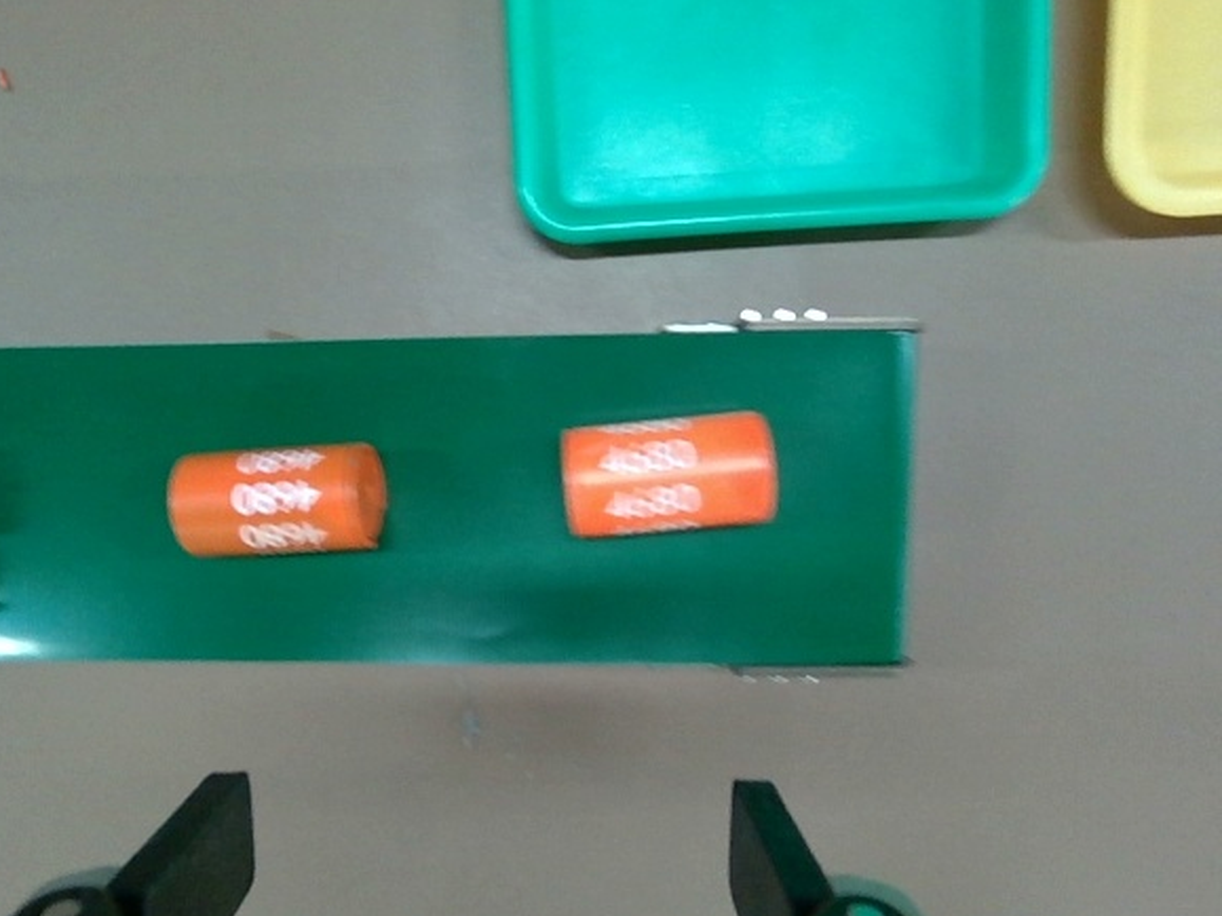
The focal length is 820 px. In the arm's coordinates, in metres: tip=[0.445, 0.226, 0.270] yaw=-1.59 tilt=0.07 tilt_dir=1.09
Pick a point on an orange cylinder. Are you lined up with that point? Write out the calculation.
Orange cylinder: pixel (699, 469)
Going straight down, the gripper lands at: (552, 598)
Error right in the image ≈ 0.062 m
Error up in the image ≈ 0.058 m
Image right, in the arm's axes = (cos(yaw), sin(yaw)) = (cos(-1.59), sin(-1.59)) = (-0.019, -1.000)
Image up, in the arm's axes = (-sin(yaw), cos(yaw)) = (1.000, -0.019)
Move = error right × image right + error up × image up = 0.062 × (-0.019, -1.000) + 0.058 × (1.000, -0.019) = (0.057, -0.063) m
Target = tip + move = (0.445, 0.226) + (0.057, -0.063) = (0.502, 0.163) m
Length of the move = √(0.057² + (-0.063)²) = 0.085 m
Lined up (within 0.02 m)? 0.085 ≥ 0.02, so no
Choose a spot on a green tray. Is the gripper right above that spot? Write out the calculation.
Green tray: pixel (70, 568)
Going straight down, the gripper lands at: (552, 598)
Error right in the image ≈ -0.224 m
Error up in the image ≈ 0.013 m
Image right, in the arm's axes = (cos(yaw), sin(yaw)) = (cos(-1.59), sin(-1.59)) = (-0.019, -1.000)
Image up, in the arm's axes = (-sin(yaw), cos(yaw)) = (1.000, -0.019)
Move = error right × image right + error up × image up = -0.224 × (-0.019, -1.000) + 0.013 × (1.000, -0.019) = (0.017, 0.224) m
Target = tip + move = (0.445, 0.226) + (0.017, 0.224) = (0.462, 0.450) m
Length of the move = √(0.017² + 0.224²) = 0.225 m
Lined up (within 0.02 m)? 0.225 ≥ 0.02, so no
